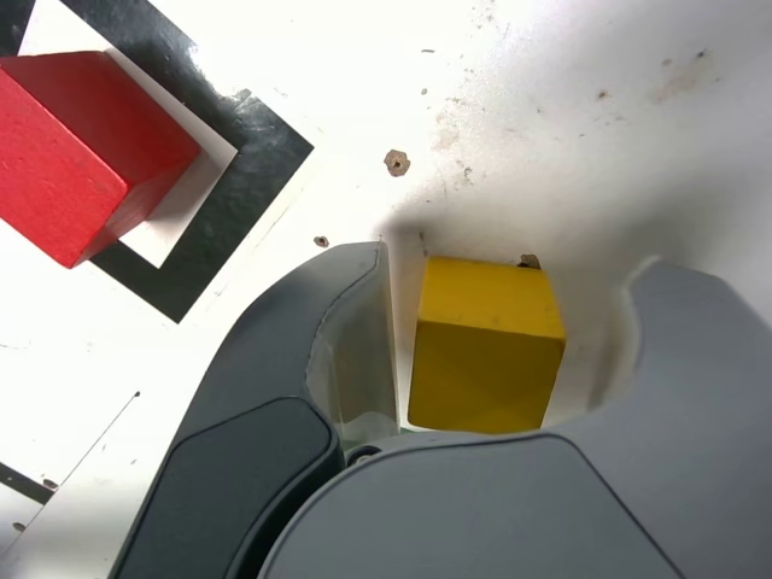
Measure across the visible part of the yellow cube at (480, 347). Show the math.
Real span ≈ 3.9 cm
Opposite edges: (415, 340), (563, 356)
Span in the image = √((563 - 415)² + (356 - 340)²) = 149 px
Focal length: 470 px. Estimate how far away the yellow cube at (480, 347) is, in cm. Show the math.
Depth = focal length · real span / span in the image = 470 · 3.9 / 149 = 12.3 cm
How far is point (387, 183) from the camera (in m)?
0.15
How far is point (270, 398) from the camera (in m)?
0.07
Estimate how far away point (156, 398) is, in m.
0.22
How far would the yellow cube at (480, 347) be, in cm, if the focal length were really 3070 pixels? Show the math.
Depth = focal length · real span / span in the image = 3070 · 3.9 / 149 = 80.4 cm
